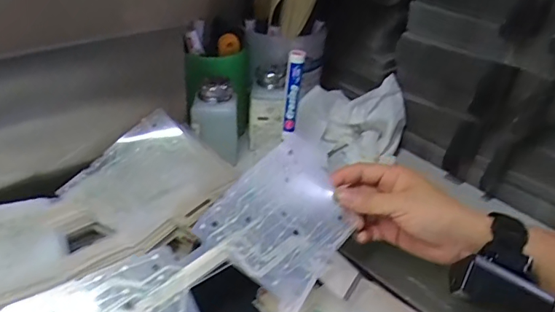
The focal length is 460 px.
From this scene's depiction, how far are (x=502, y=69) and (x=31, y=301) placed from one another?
0.426 meters

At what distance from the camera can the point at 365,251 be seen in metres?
0.437

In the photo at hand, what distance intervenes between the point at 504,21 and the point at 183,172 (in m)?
0.353

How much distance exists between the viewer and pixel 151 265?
0.322 meters

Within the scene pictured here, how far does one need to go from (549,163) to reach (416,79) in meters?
0.207

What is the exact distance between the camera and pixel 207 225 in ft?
1.163

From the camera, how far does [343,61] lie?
2.269ft

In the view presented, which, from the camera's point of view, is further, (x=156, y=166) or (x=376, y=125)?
(x=376, y=125)

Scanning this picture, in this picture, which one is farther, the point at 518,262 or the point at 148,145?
the point at 148,145

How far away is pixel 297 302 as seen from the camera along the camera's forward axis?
1.130ft

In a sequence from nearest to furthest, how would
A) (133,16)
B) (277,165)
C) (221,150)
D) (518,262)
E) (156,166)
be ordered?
1. (518,262)
2. (277,165)
3. (156,166)
4. (221,150)
5. (133,16)

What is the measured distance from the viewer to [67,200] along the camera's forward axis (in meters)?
0.428

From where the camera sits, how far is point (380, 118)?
0.586m

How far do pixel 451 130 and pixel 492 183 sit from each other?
79 mm

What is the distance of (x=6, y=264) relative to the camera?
36.0cm

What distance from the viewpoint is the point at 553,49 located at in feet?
1.337

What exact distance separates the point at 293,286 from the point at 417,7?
1.128ft

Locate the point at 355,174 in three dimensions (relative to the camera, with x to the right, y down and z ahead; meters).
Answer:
(0.073, 0.017, 0.432)

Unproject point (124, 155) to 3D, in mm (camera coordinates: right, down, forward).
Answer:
(-157, 0, 472)

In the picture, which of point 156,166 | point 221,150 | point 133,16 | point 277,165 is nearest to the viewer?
point 277,165

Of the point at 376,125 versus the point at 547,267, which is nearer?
the point at 547,267

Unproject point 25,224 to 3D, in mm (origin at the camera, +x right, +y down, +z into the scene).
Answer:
(-217, 59, 397)

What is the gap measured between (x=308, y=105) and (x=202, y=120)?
0.447ft
